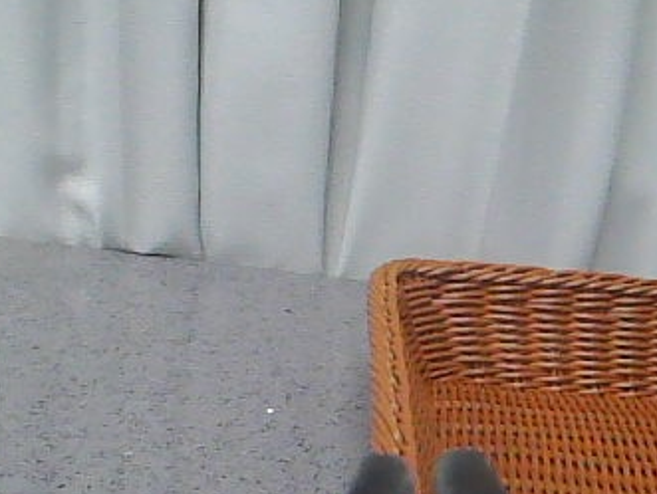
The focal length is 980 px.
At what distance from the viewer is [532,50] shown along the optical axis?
23.33 inches

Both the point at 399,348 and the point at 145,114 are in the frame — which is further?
the point at 145,114

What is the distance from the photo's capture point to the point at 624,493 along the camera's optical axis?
0.412 m

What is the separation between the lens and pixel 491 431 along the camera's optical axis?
0.449m

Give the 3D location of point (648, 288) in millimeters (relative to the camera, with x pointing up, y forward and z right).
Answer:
(-22, 502, 168)

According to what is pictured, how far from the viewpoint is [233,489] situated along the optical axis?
0.409 m

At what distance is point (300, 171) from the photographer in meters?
0.628

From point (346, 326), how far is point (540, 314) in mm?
129

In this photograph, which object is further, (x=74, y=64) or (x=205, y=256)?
(x=205, y=256)

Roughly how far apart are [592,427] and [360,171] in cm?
24.1

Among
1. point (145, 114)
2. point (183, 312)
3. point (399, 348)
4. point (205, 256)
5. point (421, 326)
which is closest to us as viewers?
point (399, 348)

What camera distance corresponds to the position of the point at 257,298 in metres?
0.607

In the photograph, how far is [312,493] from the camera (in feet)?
1.347

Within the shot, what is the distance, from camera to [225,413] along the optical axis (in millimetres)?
467

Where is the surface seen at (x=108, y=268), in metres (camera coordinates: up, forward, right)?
(-0.014, 0.630, -0.137)

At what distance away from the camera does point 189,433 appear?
0.447 metres

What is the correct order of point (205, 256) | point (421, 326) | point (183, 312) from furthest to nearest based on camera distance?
point (205, 256)
point (183, 312)
point (421, 326)

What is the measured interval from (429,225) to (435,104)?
0.081 meters

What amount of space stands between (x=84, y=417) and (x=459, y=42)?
311 mm

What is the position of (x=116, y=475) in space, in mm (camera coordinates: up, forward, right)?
(-94, 412, -87)

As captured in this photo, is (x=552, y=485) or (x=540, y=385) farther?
(x=540, y=385)

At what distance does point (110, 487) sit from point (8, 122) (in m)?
0.311

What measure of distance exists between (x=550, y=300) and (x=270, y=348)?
155 millimetres
